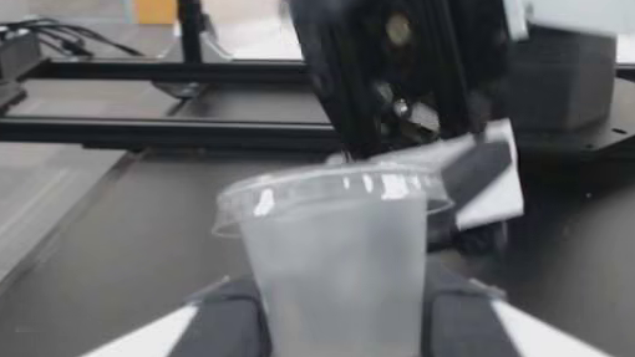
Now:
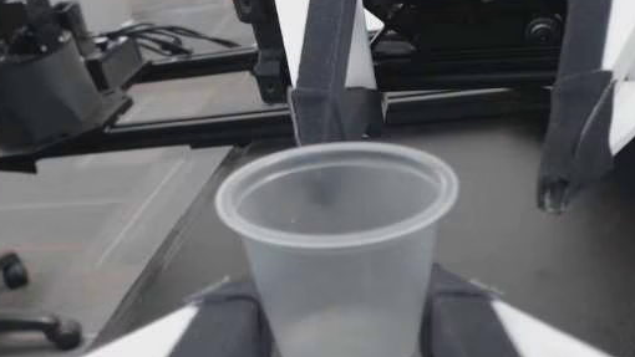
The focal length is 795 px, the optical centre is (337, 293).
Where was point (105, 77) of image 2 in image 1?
[0, 67]
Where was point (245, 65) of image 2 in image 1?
[149, 74]
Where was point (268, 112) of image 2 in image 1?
[170, 122]
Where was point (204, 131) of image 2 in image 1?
[99, 132]
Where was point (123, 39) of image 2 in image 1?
[24, 31]
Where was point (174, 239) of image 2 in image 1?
[57, 234]
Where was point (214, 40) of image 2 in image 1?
[119, 46]
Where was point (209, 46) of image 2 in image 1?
[113, 52]
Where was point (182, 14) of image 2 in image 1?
[84, 23]
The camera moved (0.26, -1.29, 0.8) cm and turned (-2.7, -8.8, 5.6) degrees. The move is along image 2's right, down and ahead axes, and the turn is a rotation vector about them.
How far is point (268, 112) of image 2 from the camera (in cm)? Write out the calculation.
Same point in image 1: (170, 122)
Lens distortion: small
Without the rotation = (170, 122) rotated by (2.7, 8.8, -5.6) degrees = (276, 98)
Shift in y = 98 - 112 = -14 px
Pixels from centre = 98 - 293 = -195 px
Depth = (focal length · move down - pixels from centre · move ahead) / shift = (795 · (-1.29) - (-195) · 0.8) / (-14) = (-1025.55 - (-156)) / (-14) = -869.55 / (-14) = 62.1 cm
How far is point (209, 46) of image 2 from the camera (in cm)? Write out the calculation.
Same point in image 1: (113, 52)
Lens distortion: small
Without the rotation = (113, 52) rotated by (2.7, 8.8, -5.6) degrees = (214, 36)
Shift in y = 36 - 46 = -10 px
Pixels from centre = 36 - 293 = -257 px
Depth = (focal length · move down - pixels from centre · move ahead) / shift = (795 · (-1.29) - (-257) · 0.8) / (-10) = (-1025.55 - (-205.6)) / (-10) = -819.95 / (-10) = 82.0 cm
